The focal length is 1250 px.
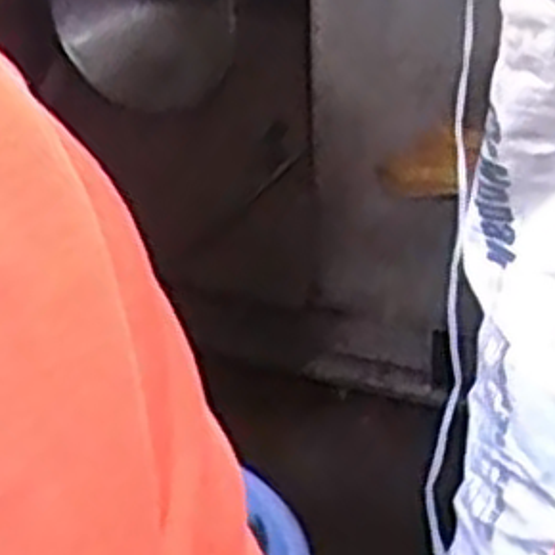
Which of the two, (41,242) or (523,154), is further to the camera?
(523,154)

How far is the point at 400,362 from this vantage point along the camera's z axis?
2087mm

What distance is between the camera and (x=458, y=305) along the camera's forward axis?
1.40 metres

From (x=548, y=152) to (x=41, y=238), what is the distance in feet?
3.42

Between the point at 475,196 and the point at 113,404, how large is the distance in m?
1.12

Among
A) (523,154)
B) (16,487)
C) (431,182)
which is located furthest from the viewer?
(431,182)

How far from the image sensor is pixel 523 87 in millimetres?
1189

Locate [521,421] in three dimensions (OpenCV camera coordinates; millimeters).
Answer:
(254, 151, 1300)

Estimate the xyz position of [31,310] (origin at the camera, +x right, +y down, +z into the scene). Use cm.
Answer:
(-4.1, 0.6, 21.1)

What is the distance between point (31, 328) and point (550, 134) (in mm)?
1042

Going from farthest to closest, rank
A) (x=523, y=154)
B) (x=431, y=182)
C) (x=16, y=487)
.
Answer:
(x=431, y=182), (x=523, y=154), (x=16, y=487)

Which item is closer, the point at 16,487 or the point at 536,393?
the point at 16,487

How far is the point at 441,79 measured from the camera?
180.2 centimetres

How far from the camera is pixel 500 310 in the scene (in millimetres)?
1313

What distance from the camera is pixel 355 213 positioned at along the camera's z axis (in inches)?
82.84

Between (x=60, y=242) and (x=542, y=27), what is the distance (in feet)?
3.23

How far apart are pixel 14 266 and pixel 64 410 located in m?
0.03

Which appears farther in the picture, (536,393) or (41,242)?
(536,393)

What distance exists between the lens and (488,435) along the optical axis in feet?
4.50

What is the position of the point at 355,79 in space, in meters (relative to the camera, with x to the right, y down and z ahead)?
(0.126, -0.322, 2.026)

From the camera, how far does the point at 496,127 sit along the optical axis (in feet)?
4.04

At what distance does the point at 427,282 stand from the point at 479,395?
62.4 centimetres

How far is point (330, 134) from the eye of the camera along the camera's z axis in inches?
83.23
